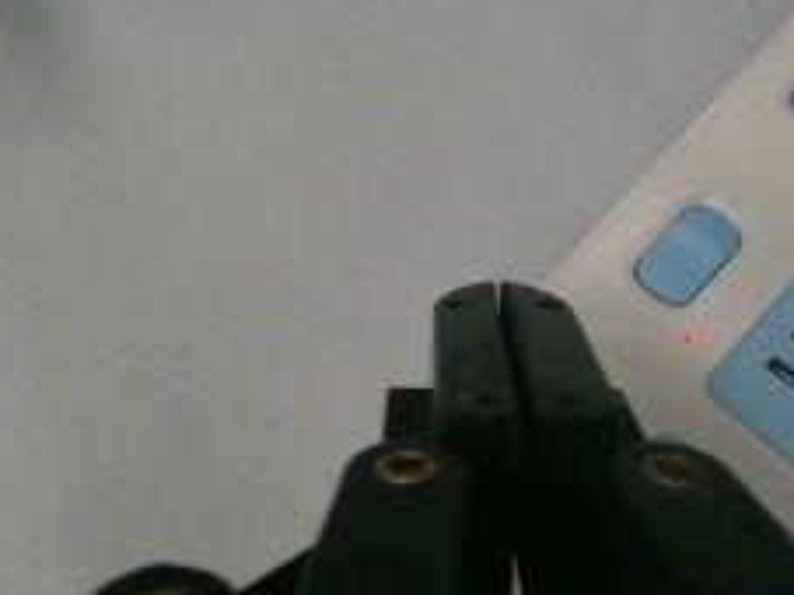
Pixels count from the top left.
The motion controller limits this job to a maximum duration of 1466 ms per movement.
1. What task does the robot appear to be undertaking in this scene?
The gripper appears to be positioned to interact with a power strip, possibly to press one of its switches.
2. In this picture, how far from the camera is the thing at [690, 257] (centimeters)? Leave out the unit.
12.9
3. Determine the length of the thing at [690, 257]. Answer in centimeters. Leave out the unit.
1.8
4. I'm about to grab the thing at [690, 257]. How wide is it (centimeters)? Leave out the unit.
1.2
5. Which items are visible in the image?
A black gripper, a white power strip with blue parts, and a pale grey surface are visible.
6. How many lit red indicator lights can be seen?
One red light.
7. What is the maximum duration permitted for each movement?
1466 ms.
